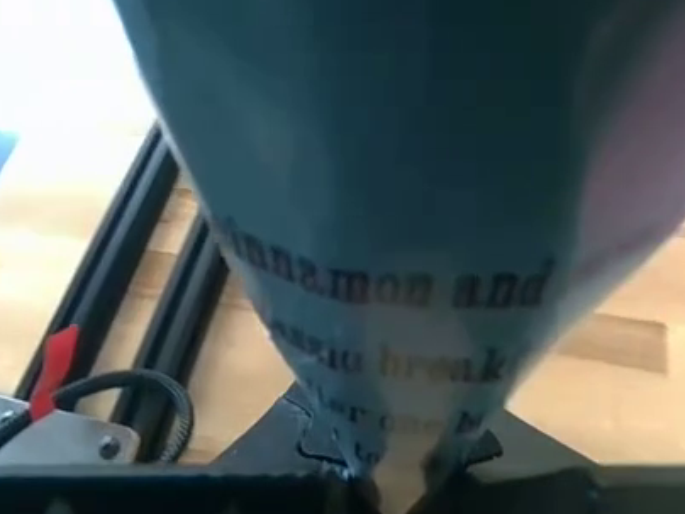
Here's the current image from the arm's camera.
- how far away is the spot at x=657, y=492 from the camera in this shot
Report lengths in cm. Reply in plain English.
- The camera sees the spot at x=657, y=492 at a depth of 3.6 cm.
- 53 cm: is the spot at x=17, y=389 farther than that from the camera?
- no
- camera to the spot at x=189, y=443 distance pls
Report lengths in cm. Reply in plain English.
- The spot at x=189, y=443 lies at roughly 23.9 cm from the camera.
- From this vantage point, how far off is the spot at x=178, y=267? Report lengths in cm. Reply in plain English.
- The estimated depth of the spot at x=178, y=267 from the camera is 26.5 cm.
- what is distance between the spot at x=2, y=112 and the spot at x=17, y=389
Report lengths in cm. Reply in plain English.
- Going straight from the spot at x=2, y=112 to the spot at x=17, y=389 covers 225.0 cm.
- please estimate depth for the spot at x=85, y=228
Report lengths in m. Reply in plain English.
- The estimated depth of the spot at x=85, y=228 from the camera is 0.316 m.
